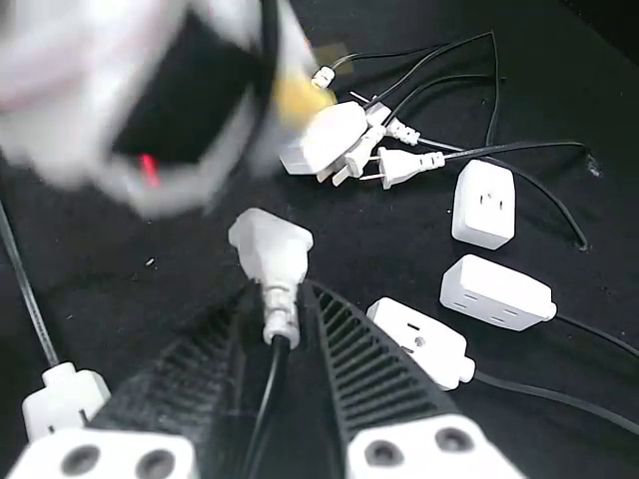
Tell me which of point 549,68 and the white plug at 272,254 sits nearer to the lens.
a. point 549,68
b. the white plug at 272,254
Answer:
b
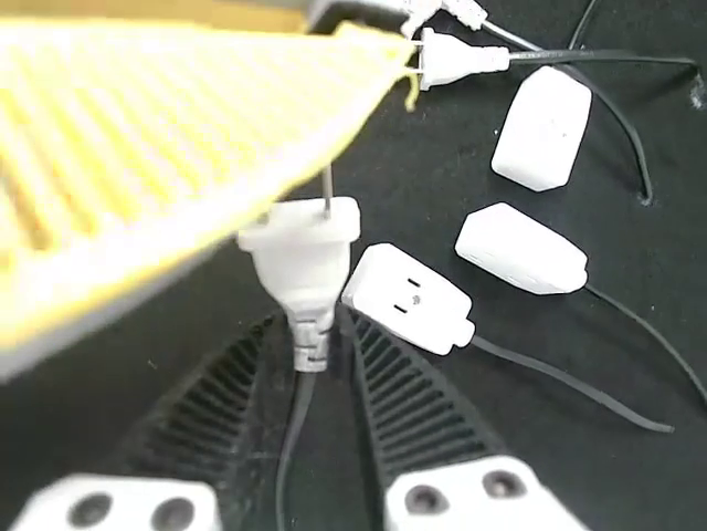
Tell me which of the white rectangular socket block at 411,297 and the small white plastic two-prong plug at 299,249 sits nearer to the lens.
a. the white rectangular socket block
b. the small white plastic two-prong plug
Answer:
b
